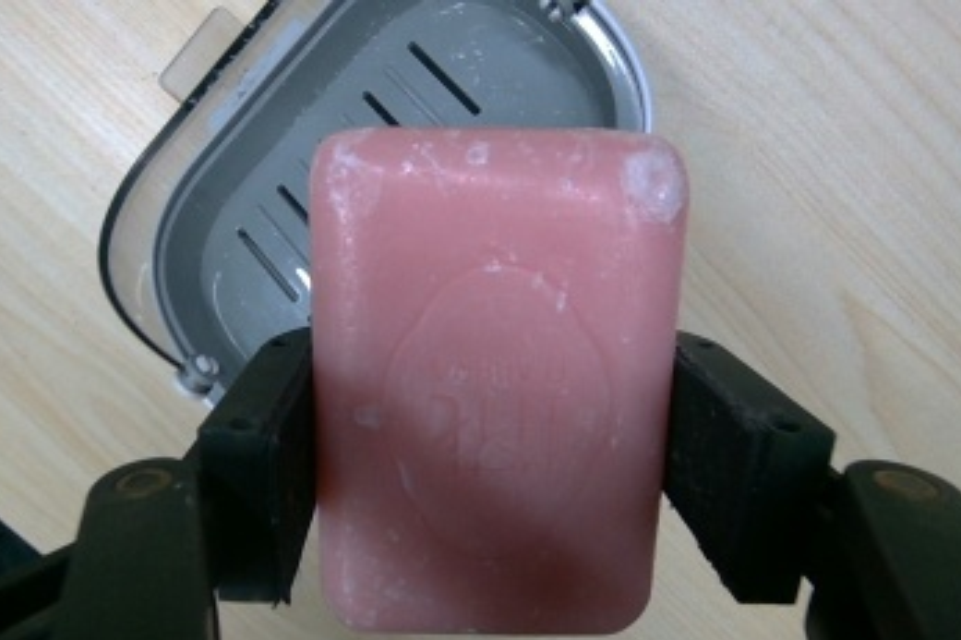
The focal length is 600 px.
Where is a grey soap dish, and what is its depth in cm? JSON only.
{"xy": [333, 65], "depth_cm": 14.9}
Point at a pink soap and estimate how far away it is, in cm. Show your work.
Position in the image: (497, 234)
Edges: (317, 382), (668, 382)
Span in pixels = 668 - 317 = 351 px
Real span ≈ 4.9 cm
Depth = focal length × real span / span in pixels = 600 × 4.9 / 351 = 8.4 cm
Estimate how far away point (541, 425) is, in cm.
8.3
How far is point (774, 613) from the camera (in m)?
0.202
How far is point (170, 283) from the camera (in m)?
0.153
